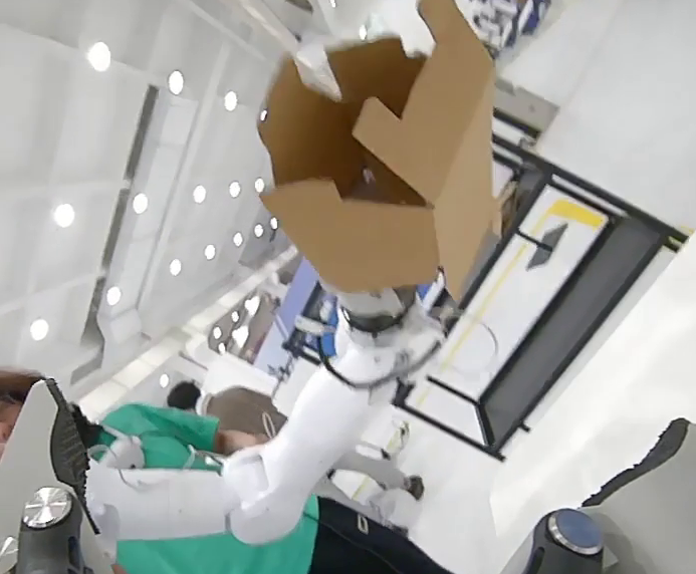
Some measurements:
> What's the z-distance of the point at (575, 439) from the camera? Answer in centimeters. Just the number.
58.8
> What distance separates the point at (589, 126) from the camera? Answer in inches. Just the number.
131.1
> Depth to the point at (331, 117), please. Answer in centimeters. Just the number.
25.5
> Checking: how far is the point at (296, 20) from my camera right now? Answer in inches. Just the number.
239.0
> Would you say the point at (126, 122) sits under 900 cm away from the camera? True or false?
true
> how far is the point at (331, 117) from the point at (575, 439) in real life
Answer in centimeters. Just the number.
51.1
